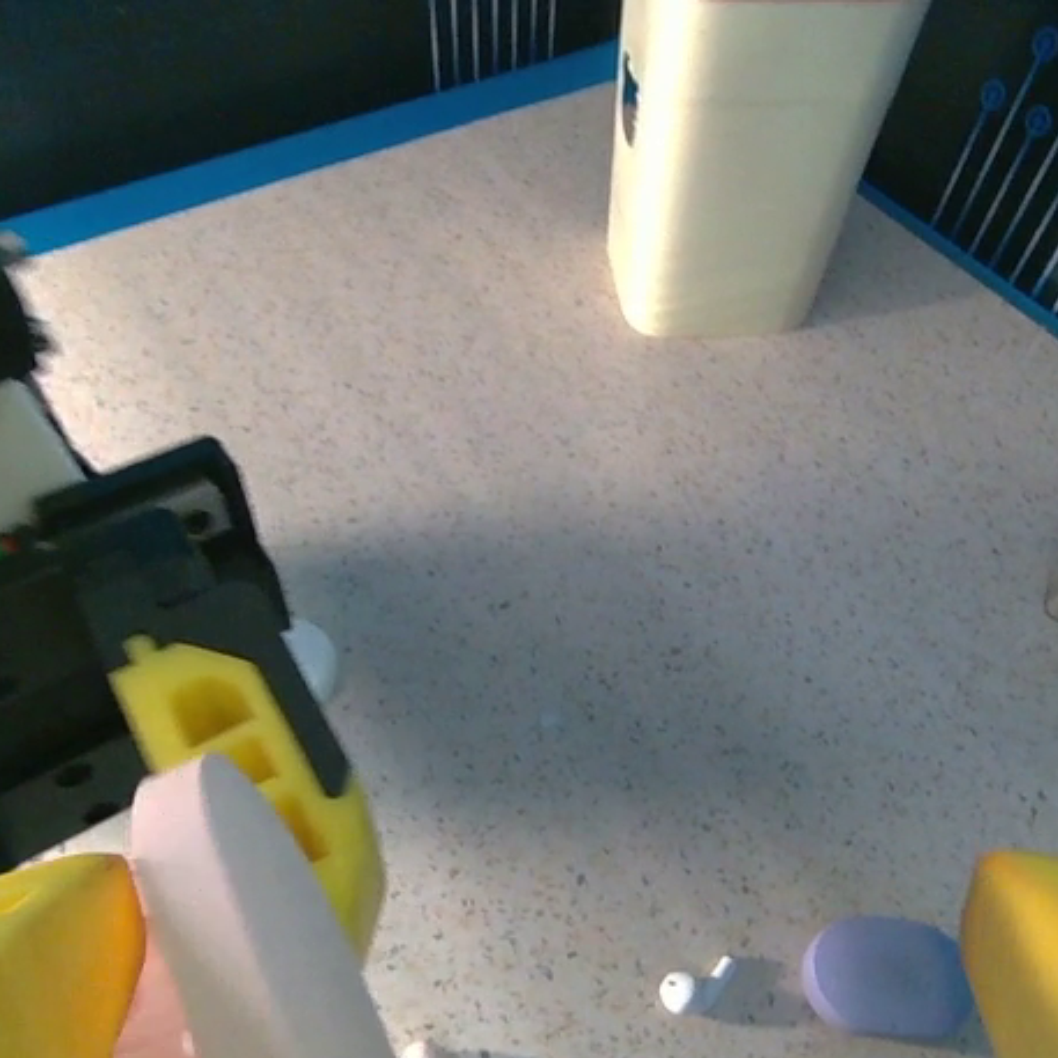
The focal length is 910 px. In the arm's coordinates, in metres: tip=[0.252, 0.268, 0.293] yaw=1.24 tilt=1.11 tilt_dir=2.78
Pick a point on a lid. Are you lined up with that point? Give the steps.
Lid: at (258, 927)
Where the gripper would land, going straight down: below the picture
Error right in the picture ~ -0.028 m
Error up in the picture ~ -0.003 m
Picture right, in the arm's axes = (cos(yaw), sin(yaw)) = (cos(1.24), sin(1.24)) = (0.325, 0.946)
Picture up, in the arm's axes = (-sin(yaw), cos(yaw)) = (-0.946, 0.325)
Move = error right * picture right + error up * picture up = -0.028 * (0.325, 0.946) + (-0.003) * (-0.946, 0.325) = (-0.006, -0.027) m
Goal = tip + move = (0.252, 0.268) + (-0.006, -0.027) = (0.246, 0.241) m
Distance to move = sqrt((-0.006)**2 + (-0.027)**2) = 0.028 m
Lined up (within 0.02 m)? 0.028 >= 0.02, so no
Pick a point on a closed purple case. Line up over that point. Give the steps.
Closed purple case: at (887, 975)
Where the gripper would land, going straight down: below the picture
Error right in the picture ~ 0.135 m
Error up in the picture ~ 0.051 m
Picture right, in the arm's axes = (cos(yaw), sin(yaw)) = (cos(1.24), sin(1.24)) = (0.325, 0.946)
Picture up, in the arm's axes = (-sin(yaw), cos(yaw)) = (-0.946, 0.325)
Move = error right * picture right + error up * picture up = 0.135 * (0.325, 0.946) + 0.051 * (-0.946, 0.325) = (-0.004, 0.144) m
Goal = tip + move = (0.252, 0.268) + (-0.004, 0.144) = (0.248, 0.412) m
Distance to move = sqrt((-0.004)**2 + 0.144**2) = 0.144 m
Lined up before moving (within 0.02 m)? 0.144 >= 0.02, so no
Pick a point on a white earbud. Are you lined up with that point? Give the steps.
White earbud: at (702, 992)
Where the gripper would land, going straight down: below the picture
Error right in the picture ~ 0.071 m
Error up in the picture ~ 0.049 m
Picture right, in the arm's axes = (cos(yaw), sin(yaw)) = (cos(1.24), sin(1.24)) = (0.325, 0.946)
Picture up, in the arm's axes = (-sin(yaw), cos(yaw)) = (-0.946, 0.325)
Move = error right * picture right + error up * picture up = 0.071 * (0.325, 0.946) + 0.049 * (-0.946, 0.325) = (-0.023, 0.083) m
Goal = tip + move = (0.252, 0.268) + (-0.023, 0.083) = (0.229, 0.351) m
Distance to move = sqrt((-0.023)**2 + 0.083**2) = 0.086 m
Lined up (within 0.02 m)? 0.086 >= 0.02, so no
